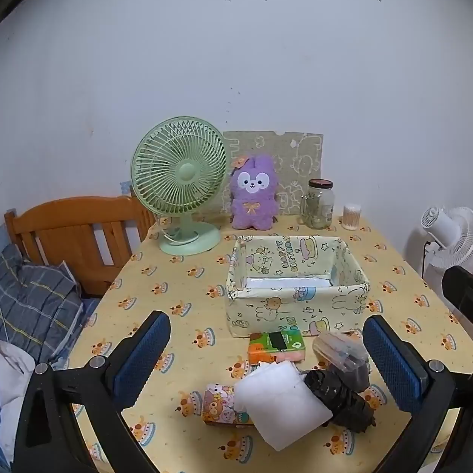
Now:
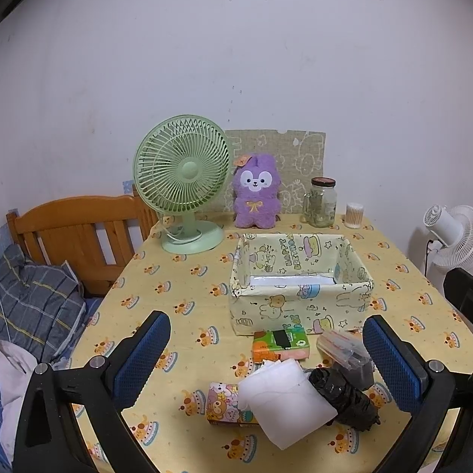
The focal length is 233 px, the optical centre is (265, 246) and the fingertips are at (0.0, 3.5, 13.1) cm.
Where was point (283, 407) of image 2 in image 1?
[279, 408]
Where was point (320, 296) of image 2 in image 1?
[316, 298]
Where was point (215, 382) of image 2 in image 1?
[211, 383]
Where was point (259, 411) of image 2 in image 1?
[255, 412]
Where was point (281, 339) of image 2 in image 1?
[276, 341]
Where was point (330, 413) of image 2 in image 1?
[326, 415]
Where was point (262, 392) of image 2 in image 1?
[258, 394]
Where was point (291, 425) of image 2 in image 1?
[287, 426]
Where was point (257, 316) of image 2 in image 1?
[253, 318]
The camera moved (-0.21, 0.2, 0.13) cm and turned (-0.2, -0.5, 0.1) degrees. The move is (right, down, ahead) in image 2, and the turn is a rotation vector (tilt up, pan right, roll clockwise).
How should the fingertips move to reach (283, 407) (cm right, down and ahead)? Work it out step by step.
Match in image 1: (279, 408)
Lens distortion: too large to triangulate
Depth: about 19.0 cm
Right of the camera: about 1.8 cm
Down from the camera: about 15.9 cm
Offset = (right, down, depth) - fingertips = (1.8, 15.9, 19.0) - (0.0, 3.5, 13.1) = (1.8, 12.4, 5.9) cm
Between the fingers? no
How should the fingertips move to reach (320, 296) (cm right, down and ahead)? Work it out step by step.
Match in image 1: (316, 298)
Lens distortion: small
Corrected for the turn = (316, 298) rotated by (0.2, 0.5, -0.1) degrees = (318, 297)
Parallax in x = 318 - 320 = -2 px, too small to triangulate
Depth: about 29.1 cm
Right of the camera: about 7.1 cm
Down from the camera: about 6.5 cm
Offset = (right, down, depth) - fingertips = (7.1, 6.5, 29.1) - (0.0, 3.5, 13.1) = (7.1, 3.0, 16.0) cm
Between the fingers? no
